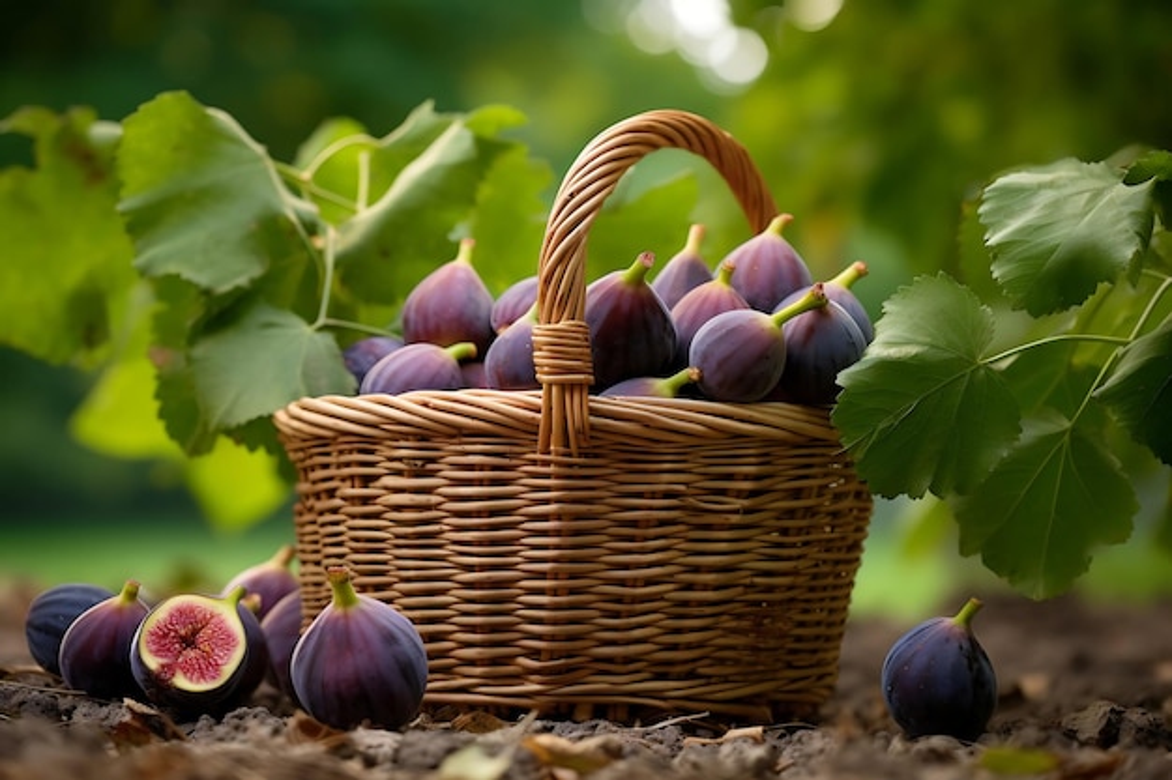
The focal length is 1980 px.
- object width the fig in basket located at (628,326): 51 mm
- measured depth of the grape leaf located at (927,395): 821 mm
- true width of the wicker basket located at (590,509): 251 mm
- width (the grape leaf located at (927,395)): 93 mm
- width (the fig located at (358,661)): 53 mm
